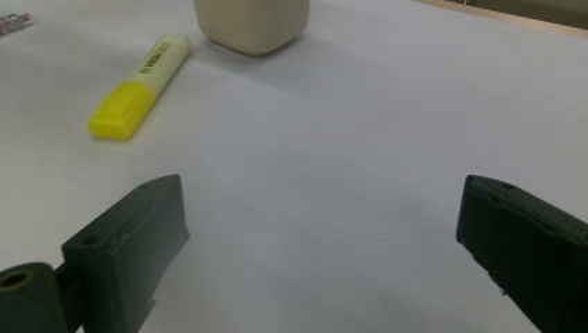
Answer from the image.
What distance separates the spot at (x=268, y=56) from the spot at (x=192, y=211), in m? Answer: 0.161 meters
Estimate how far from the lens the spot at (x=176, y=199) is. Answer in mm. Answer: 84 millimeters
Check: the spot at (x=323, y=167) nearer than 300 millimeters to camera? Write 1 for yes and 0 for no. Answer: 1
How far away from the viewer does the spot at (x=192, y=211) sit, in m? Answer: 0.147 meters
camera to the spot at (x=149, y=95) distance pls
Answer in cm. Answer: 19.6 centimeters
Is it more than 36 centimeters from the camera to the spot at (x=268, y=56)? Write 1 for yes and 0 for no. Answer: 0
